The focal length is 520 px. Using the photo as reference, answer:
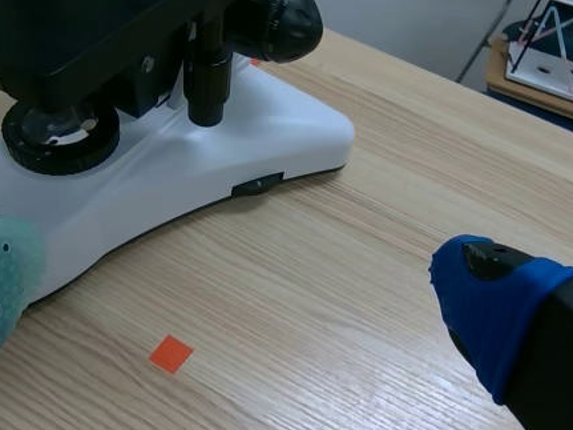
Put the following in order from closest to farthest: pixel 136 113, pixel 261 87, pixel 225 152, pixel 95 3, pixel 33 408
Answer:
pixel 95 3
pixel 33 408
pixel 136 113
pixel 225 152
pixel 261 87

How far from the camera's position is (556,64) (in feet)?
3.719

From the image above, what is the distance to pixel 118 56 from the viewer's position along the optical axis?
202 millimetres

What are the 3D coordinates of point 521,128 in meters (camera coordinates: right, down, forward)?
(0.228, -0.084, 0.511)

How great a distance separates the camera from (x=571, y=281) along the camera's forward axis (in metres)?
0.089

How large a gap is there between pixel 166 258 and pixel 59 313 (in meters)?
0.077

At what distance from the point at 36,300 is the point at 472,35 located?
1.423 m

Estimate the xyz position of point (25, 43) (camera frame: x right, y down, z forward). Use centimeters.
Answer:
(-9.2, -6.1, 18.3)

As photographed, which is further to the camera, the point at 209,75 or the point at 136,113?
the point at 136,113

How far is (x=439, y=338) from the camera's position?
350 mm

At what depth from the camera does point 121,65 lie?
20.6 centimetres

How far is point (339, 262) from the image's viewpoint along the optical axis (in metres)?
0.376

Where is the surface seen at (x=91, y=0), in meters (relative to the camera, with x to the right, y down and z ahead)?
(-0.076, -0.084, 0.205)

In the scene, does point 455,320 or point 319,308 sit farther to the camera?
point 319,308

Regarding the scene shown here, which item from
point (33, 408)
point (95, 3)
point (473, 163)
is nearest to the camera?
point (95, 3)

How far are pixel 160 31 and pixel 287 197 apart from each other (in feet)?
0.673

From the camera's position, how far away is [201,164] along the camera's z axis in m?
0.344

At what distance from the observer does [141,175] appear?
314mm

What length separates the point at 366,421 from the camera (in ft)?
1.003

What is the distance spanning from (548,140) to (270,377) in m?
0.368

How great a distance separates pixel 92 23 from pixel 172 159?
0.139 meters

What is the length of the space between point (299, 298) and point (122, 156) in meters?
0.147

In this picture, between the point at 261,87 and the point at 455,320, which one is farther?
the point at 261,87
